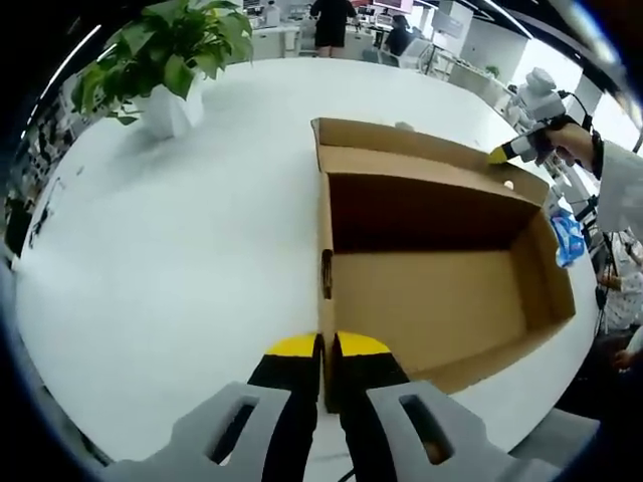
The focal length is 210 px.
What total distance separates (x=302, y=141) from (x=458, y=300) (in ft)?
1.001

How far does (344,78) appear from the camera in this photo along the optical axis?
19.04 inches

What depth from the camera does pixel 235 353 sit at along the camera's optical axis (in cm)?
15.9

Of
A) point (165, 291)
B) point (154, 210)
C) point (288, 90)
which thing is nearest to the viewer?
point (165, 291)

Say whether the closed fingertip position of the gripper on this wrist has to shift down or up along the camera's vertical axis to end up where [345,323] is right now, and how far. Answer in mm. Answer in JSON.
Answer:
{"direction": "down", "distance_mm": 21}

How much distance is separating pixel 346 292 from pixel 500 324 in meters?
0.197

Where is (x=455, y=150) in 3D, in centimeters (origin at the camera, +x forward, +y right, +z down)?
(26.3, 19.5, -13.8)

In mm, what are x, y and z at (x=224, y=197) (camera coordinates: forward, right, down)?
(241, -132, -54)

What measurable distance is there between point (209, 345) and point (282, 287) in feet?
0.312

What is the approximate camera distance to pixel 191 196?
239 millimetres

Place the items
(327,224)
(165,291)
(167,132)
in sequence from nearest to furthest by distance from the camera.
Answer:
(327,224)
(165,291)
(167,132)

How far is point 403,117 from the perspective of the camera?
38.2cm

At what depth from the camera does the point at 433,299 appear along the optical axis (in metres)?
0.186

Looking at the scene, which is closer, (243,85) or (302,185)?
(302,185)

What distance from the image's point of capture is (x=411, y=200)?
17.2cm

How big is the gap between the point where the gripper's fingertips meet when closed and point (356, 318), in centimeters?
5.9

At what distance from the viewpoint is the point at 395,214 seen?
0.604ft

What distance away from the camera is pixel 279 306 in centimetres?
18.5

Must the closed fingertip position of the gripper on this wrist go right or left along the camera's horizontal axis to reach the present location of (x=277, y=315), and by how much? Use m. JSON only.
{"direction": "left", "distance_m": 0.044}

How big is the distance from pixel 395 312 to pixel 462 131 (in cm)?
49.4

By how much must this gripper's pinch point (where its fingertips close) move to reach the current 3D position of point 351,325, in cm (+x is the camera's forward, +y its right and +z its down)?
(4.6, 2.1, 2.3)

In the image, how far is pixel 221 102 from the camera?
379 millimetres

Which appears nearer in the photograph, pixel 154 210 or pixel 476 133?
pixel 154 210

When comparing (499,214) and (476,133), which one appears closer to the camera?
(499,214)

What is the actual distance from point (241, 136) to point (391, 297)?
0.331 meters

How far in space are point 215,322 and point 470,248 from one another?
0.295 metres

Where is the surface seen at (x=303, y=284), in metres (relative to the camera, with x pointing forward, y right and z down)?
(0.198, -0.024, 0.043)
